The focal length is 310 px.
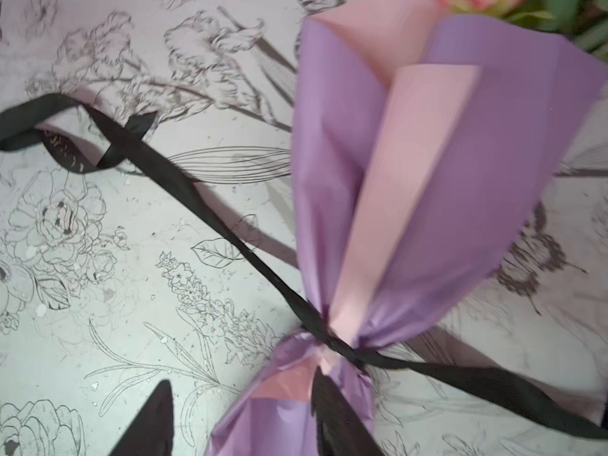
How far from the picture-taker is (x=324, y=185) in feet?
0.749

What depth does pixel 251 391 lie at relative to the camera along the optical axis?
8.30 inches

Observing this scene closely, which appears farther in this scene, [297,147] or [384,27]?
[384,27]

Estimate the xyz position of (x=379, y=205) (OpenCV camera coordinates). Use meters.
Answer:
(0.043, -0.013, 0.200)

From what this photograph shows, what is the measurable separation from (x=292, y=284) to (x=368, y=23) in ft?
0.743

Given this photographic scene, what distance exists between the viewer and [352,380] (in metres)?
0.219

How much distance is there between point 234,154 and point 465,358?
246 millimetres

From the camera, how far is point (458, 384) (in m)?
0.256

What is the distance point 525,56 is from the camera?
0.737 ft

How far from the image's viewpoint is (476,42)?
214mm

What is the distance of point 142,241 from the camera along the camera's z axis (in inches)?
10.74

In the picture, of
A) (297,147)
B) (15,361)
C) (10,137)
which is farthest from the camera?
(10,137)

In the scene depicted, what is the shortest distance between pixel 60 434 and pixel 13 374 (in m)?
0.072

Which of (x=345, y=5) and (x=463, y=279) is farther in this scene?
(x=345, y=5)

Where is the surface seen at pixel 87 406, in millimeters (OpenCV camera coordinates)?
(-193, 150, 248)

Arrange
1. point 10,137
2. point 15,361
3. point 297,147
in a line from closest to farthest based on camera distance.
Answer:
point 297,147
point 15,361
point 10,137

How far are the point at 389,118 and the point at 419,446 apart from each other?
224mm

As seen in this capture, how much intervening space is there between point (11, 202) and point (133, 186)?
0.462 feet

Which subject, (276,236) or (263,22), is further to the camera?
(263,22)

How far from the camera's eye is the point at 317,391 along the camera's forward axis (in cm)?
9.4

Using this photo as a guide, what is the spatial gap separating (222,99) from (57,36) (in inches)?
8.77

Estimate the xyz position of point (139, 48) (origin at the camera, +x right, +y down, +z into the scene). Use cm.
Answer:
(-18.0, -18.4, 30.6)

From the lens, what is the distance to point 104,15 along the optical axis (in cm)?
31.2
